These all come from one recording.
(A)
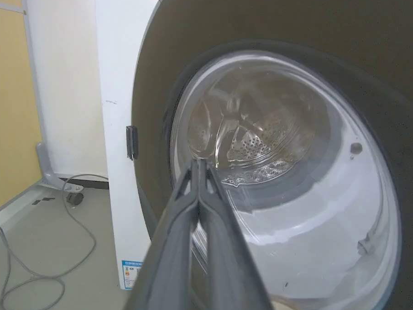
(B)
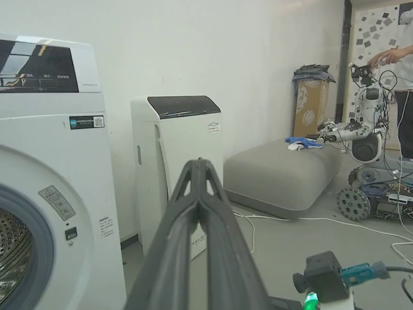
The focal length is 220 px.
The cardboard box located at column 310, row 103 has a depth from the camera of 208 cm.
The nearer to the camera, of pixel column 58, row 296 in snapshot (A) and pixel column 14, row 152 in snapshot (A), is pixel column 58, row 296 in snapshot (A).
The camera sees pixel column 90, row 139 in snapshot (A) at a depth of 100 cm.
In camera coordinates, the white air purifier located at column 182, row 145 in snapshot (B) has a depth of 82 cm.
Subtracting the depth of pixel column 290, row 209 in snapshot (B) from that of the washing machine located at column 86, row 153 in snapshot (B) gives -79 cm.
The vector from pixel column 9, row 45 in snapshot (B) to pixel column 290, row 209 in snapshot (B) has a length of 127 cm.
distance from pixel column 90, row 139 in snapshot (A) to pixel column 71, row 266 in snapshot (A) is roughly 54 cm
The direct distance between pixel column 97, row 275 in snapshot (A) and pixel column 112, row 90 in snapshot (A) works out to 58 cm.
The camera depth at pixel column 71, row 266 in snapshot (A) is 69 cm.
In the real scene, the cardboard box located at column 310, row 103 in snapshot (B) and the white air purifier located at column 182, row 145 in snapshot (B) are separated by 171 cm, point to point.
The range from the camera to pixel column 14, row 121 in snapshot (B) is 35 cm.
